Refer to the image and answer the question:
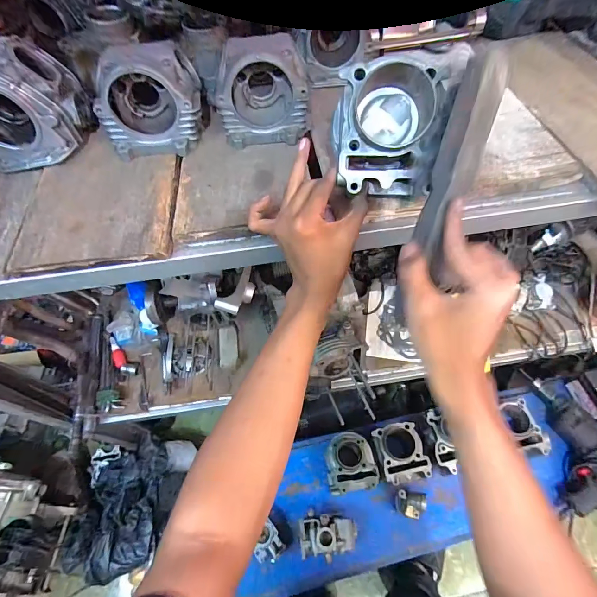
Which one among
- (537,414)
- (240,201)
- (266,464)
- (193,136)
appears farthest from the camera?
(537,414)

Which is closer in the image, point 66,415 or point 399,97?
point 399,97

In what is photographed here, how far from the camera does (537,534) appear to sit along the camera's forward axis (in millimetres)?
270

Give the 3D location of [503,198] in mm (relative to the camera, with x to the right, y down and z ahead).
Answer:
(249, -121, 423)

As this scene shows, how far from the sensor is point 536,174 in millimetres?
412

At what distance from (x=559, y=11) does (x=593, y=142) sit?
1.002 feet

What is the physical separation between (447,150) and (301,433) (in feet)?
3.514

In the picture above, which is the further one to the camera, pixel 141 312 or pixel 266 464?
pixel 141 312

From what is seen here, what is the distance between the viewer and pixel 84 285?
1.260 feet

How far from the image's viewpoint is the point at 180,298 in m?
0.814

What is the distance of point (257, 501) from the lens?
305mm

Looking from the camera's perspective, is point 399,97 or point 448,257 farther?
point 399,97

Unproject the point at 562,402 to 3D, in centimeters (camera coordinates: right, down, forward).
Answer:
(61.5, 24.3, 81.2)

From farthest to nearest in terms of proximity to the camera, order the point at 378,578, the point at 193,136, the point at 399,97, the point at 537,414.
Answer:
the point at 378,578 → the point at 537,414 → the point at 193,136 → the point at 399,97

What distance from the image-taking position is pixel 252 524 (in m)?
0.299

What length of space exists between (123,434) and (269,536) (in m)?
0.747

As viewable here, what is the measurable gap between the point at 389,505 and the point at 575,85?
0.824 m

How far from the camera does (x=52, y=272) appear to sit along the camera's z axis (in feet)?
1.232

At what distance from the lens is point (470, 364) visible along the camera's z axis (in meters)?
0.267

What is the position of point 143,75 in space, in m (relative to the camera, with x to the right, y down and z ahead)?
(-0.185, -0.265, 0.414)

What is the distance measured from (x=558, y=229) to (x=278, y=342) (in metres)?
0.932

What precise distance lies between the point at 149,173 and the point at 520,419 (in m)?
0.906

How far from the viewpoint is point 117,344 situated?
3.072ft
